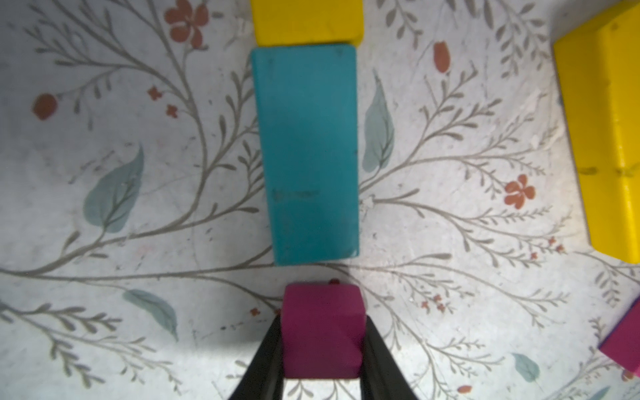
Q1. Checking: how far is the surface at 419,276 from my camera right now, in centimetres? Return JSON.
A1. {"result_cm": 9.7}

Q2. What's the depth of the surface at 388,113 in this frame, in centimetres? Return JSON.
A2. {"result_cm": 7.9}

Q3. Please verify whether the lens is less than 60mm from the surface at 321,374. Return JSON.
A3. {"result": false}

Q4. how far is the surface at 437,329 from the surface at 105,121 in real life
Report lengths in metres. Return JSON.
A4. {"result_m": 0.150}

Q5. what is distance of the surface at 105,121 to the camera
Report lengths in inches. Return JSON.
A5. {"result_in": 2.8}

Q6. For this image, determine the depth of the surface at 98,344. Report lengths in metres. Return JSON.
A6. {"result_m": 0.087}

